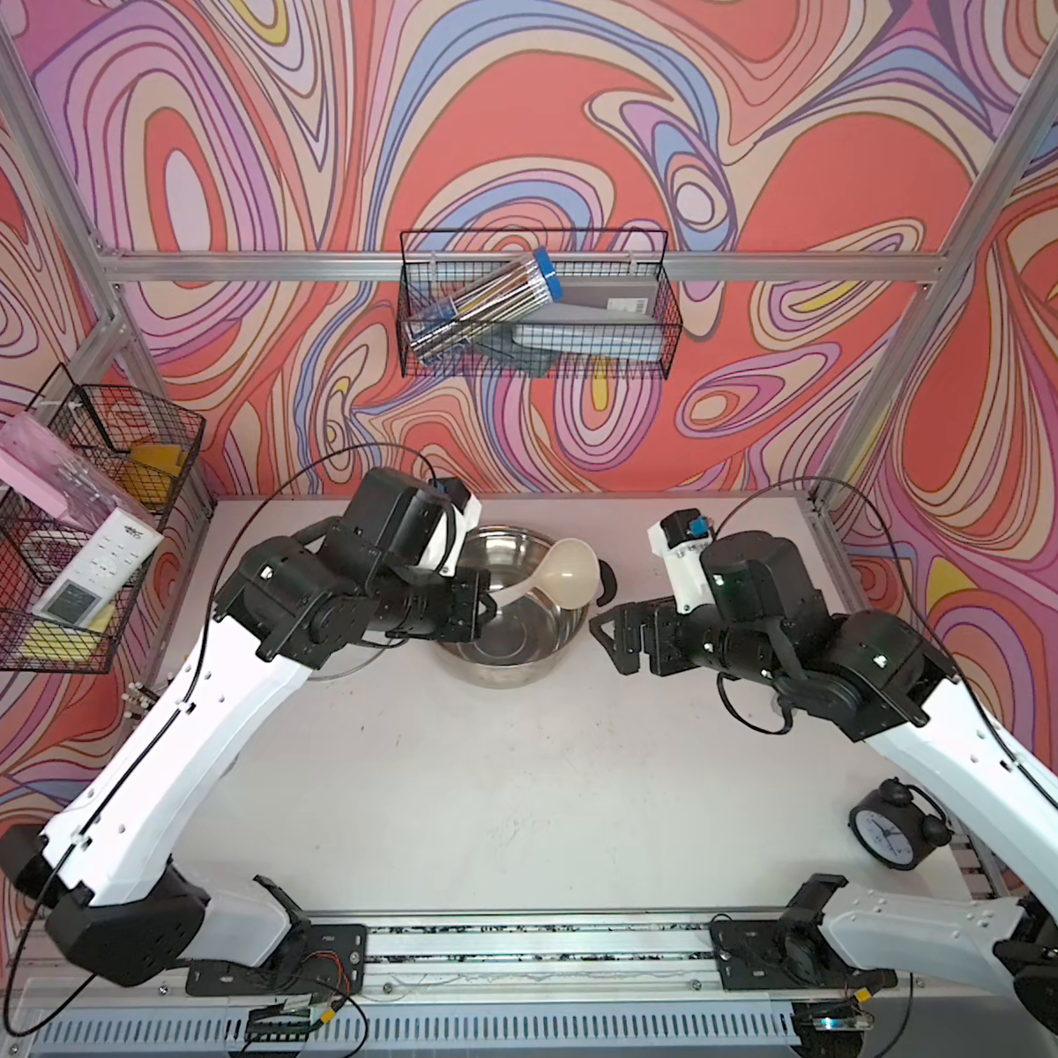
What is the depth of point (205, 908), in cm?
46.0
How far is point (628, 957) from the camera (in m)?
0.763
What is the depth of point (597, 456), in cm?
121.0
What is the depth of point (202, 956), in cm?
53.4
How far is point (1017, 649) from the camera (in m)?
0.807
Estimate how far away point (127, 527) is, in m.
0.691
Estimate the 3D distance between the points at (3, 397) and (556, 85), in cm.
74.9
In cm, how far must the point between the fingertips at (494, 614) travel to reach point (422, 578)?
14.0
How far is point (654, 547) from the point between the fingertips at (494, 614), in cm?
17.1
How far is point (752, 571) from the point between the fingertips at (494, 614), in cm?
26.4
